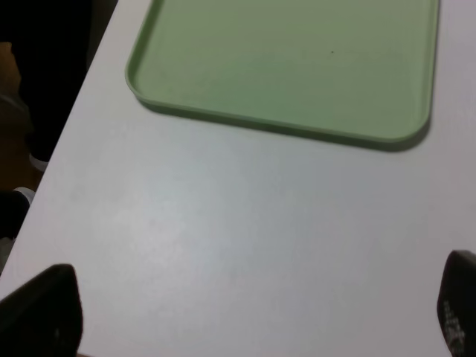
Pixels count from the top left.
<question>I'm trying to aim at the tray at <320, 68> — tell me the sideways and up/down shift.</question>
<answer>6.7 cm to the right, 1.1 cm up</answer>
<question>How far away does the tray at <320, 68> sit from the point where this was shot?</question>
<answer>approx. 40.0 cm</answer>
